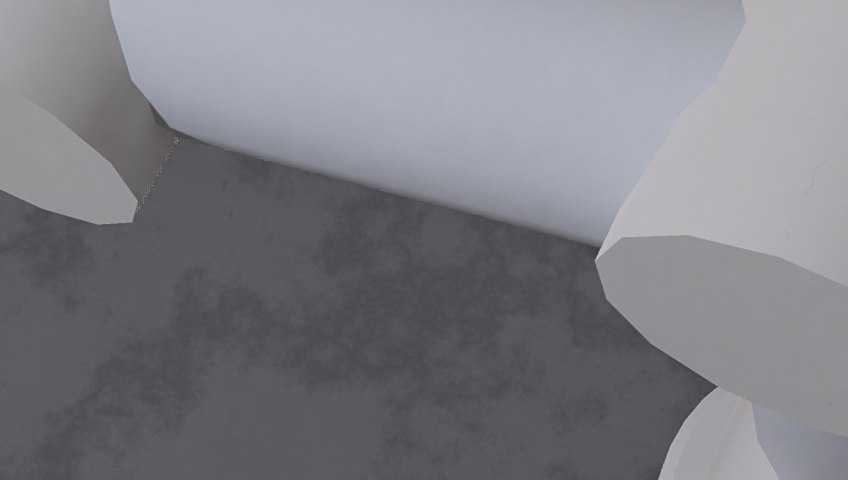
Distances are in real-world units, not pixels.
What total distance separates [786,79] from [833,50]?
0.010 metres

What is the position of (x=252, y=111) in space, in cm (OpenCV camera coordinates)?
(-3.8, -2.8, 47.0)

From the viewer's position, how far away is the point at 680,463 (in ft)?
2.233

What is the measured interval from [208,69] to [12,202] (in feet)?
0.983

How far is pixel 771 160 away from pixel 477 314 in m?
0.341

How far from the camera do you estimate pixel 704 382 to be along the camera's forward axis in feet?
2.384

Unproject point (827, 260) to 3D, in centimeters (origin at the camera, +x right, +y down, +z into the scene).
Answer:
(7.4, 0.4, 38.9)

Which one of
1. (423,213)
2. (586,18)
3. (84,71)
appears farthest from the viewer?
(423,213)

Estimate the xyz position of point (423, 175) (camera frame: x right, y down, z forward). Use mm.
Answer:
(0, -14, 461)

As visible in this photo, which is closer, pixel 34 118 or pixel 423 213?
pixel 34 118

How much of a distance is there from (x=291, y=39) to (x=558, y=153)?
0.065 meters

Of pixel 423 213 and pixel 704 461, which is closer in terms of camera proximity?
pixel 704 461

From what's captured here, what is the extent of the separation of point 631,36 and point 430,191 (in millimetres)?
61

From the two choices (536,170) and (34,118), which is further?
(34,118)

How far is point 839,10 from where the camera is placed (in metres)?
0.411

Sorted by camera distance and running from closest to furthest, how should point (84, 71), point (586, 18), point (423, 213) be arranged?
point (586, 18) → point (84, 71) → point (423, 213)

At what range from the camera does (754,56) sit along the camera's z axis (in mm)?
416

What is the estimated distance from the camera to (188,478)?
0.716 m

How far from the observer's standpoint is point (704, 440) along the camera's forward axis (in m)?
0.683

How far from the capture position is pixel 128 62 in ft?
1.574

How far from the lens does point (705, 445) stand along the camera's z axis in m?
0.683

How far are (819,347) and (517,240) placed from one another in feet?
1.081

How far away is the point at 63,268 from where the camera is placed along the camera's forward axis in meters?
0.743
